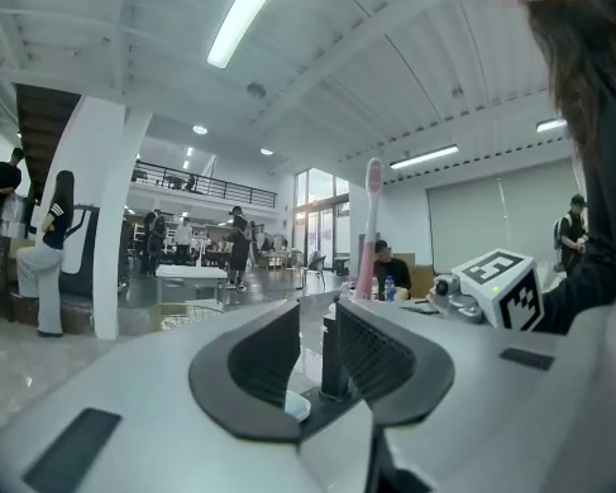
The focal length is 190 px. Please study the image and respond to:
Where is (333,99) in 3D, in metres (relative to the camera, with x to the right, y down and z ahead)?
(0.291, -1.764, 1.848)

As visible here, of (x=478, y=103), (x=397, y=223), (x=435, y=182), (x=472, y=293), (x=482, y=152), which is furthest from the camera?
(x=397, y=223)

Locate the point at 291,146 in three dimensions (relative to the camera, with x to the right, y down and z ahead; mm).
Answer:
(-292, -1656, 2861)

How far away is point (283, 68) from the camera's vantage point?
1416mm

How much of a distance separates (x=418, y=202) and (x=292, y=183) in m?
3.737

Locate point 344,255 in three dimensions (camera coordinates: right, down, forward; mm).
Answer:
(1118, 307, 5807)

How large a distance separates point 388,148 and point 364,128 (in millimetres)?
713

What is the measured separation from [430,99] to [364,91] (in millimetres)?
869

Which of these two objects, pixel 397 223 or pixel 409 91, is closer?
pixel 409 91

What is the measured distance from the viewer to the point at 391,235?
469.1 centimetres

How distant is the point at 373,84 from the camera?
1.537m

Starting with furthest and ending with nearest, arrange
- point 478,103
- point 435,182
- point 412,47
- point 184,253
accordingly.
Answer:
point 184,253, point 435,182, point 478,103, point 412,47

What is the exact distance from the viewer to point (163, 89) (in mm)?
1515

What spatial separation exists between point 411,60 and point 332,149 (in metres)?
2.065

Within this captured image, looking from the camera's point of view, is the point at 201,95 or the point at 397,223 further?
the point at 397,223

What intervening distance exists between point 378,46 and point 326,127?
4.652ft

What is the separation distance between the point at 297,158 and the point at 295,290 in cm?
239.0

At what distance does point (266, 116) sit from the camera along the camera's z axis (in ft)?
6.802

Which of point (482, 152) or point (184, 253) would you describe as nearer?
point (482, 152)

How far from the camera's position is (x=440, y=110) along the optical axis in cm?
177.3

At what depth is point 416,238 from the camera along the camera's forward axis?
421.7 centimetres

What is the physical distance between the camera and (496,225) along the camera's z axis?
2.978 metres

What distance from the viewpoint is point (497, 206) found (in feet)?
9.544
